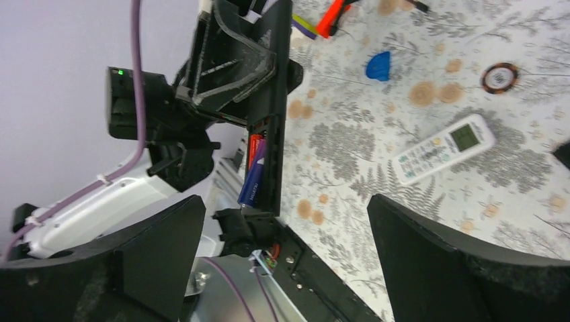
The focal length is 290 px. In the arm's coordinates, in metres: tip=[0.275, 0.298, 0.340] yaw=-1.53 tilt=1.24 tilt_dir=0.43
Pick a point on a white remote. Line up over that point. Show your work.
White remote: at (466, 139)
Going straight down, the gripper lands at: (482, 210)
Offset right in the picture ~ -0.001 m
Offset up in the picture ~ 0.089 m
Picture right, in the arm's axes = (cos(yaw), sin(yaw)) = (cos(-1.53), sin(-1.53)) = (0.041, -0.999)
Picture up, in the arm's axes = (-sin(yaw), cos(yaw)) = (0.999, 0.041)
Move = offset right * picture right + offset up * picture up = -0.001 * (0.041, -0.999) + 0.089 * (0.999, 0.041) = (0.089, 0.005) m
Target = tip + move = (0.275, 0.298) + (0.089, 0.005) = (0.364, 0.303) m
Length of the move = sqrt(0.089**2 + 0.005**2) = 0.089 m
Lined up to begin with (within 0.02 m)? 0.089 >= 0.02, so no
